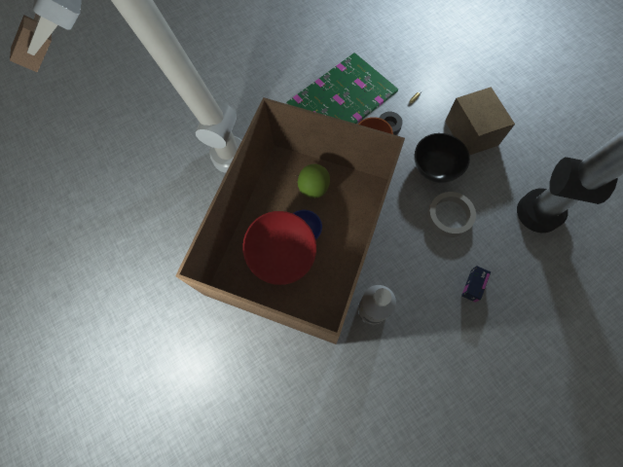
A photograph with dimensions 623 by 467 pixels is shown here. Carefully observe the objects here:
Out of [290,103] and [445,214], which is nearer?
[445,214]

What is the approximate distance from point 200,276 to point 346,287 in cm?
30.1

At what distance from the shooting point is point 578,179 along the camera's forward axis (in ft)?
2.279

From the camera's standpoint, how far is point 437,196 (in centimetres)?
87.2

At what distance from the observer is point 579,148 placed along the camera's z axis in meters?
0.930

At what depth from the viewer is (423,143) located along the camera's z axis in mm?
906

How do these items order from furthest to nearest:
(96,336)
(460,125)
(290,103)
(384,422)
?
1. (290,103)
2. (460,125)
3. (96,336)
4. (384,422)

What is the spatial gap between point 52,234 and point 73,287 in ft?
0.474

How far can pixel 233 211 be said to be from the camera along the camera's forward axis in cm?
82.9

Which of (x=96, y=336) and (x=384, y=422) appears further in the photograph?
(x=96, y=336)

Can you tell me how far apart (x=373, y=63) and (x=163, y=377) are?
910 mm

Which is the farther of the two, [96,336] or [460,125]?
[460,125]

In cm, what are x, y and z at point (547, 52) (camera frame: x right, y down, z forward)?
(62.6, -48.1, 103.1)

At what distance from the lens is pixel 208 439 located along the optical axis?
2.427 ft

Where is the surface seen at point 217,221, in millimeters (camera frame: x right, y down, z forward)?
(-185, -24, 764)

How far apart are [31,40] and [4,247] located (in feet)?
1.562

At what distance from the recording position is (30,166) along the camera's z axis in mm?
957

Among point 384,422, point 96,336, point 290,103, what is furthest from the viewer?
point 290,103

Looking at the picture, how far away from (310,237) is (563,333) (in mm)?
548

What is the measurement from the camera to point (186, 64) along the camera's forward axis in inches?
26.02

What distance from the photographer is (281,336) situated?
0.801 metres

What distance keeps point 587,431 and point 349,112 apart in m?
0.829

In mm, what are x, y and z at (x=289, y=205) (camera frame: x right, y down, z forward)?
(-51, -64, 897)
